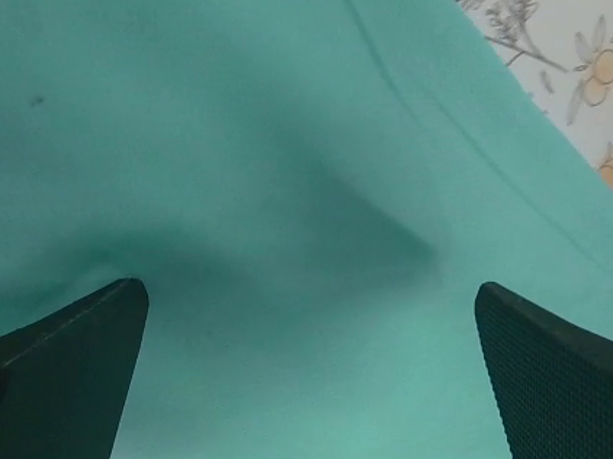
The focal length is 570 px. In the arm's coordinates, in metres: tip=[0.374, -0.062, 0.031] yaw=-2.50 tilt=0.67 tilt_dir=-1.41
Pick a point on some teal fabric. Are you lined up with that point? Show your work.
Teal fabric: pixel (198, 84)
Going straight down, the gripper lands at: (288, 274)
Gap right in the picture ≈ -0.023 m
Gap up in the picture ≈ 0.053 m
Picture right, in the arm's axes = (cos(yaw), sin(yaw)) = (cos(-2.50), sin(-2.50)) = (-0.801, -0.598)
Picture up, in the arm's axes = (-sin(yaw), cos(yaw)) = (0.598, -0.801)
Move = gap right × picture right + gap up × picture up = -0.023 × (-0.801, -0.598) + 0.053 × (0.598, -0.801) = (0.050, -0.029) m
Goal = tip + move = (0.374, -0.062) + (0.050, -0.029) = (0.424, -0.091) m
Distance to move = √(0.050² + (-0.029)²) = 0.058 m
Lined up (within 0.02 m)? 0.058 ≥ 0.02, so no
